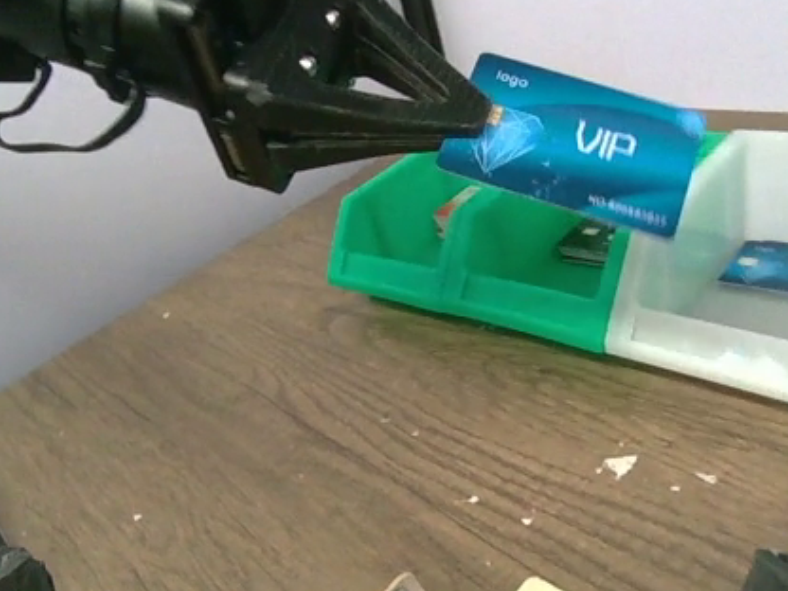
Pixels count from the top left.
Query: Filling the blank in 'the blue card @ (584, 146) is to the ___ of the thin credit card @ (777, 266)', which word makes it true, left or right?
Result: Left.
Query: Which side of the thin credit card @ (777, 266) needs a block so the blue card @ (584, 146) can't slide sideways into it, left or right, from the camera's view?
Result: Left.
